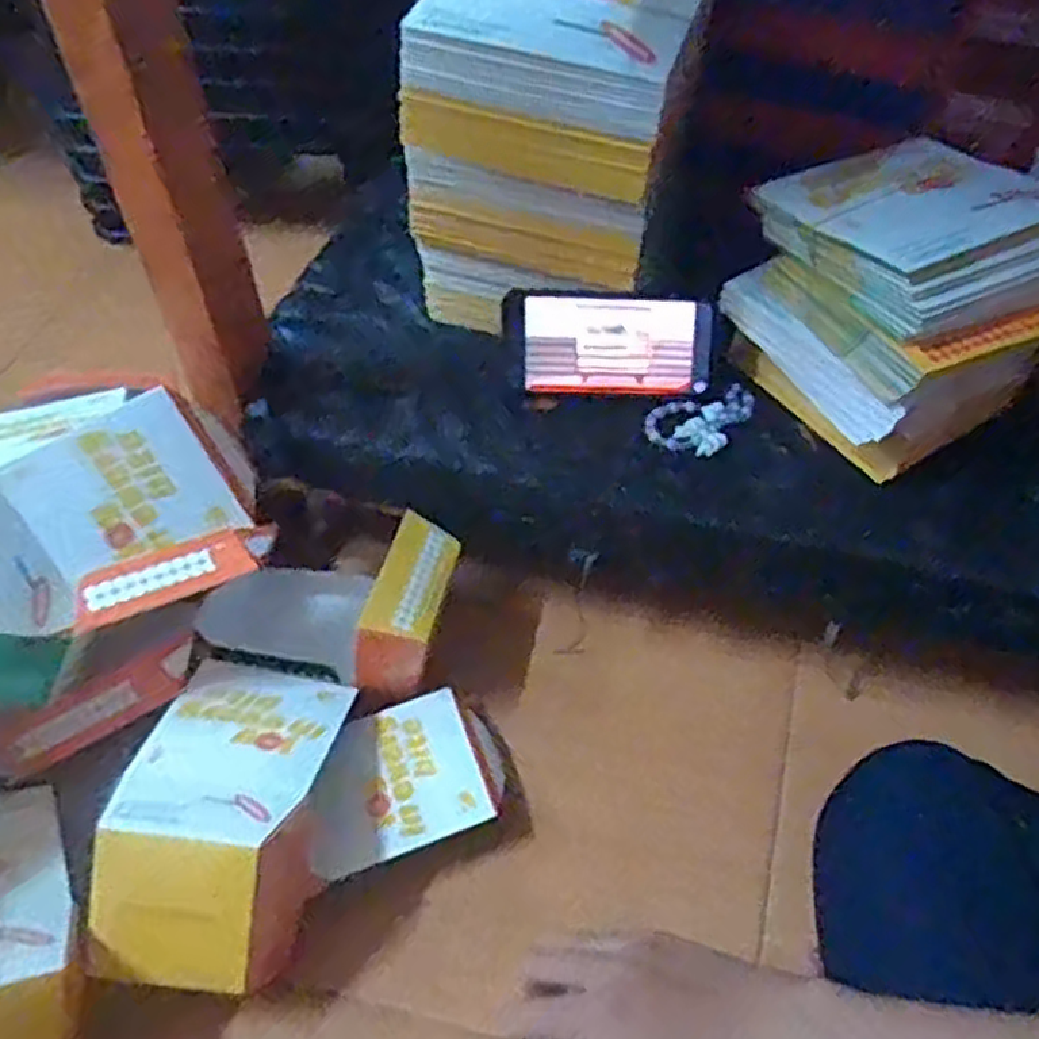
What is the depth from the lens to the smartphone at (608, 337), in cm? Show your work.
Opposite edges: (503, 332), (714, 334)
True size across the view ≈ 16.0 cm
Size in the image = √((714 - 503)² + (334 - 332)²) = 211 px
Focal length ≈ 940 px
Depth = focal length · true size / size in the image = 940 · 16.0 / 211 = 71.3 cm
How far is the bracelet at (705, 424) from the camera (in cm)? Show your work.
Opposite edges: (643, 433), (755, 402)
True size across the view ≈ 8.8 cm
Size in the image = √((755 - 643)² + (433 - 402)²) = 116 px
Depth = focal length · true size / size in the image = 940 · 8.8 / 116 = 71.3 cm
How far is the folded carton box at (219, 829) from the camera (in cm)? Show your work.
Opposite edges: (246, 664), (176, 989)
True size across the view ≈ 21.0 cm
Size in the image = √((246 - 176)² + (989 - 664)²) = 332 px
Depth = focal length · true size / size in the image = 940 · 21.0 / 332 = 59.5 cm
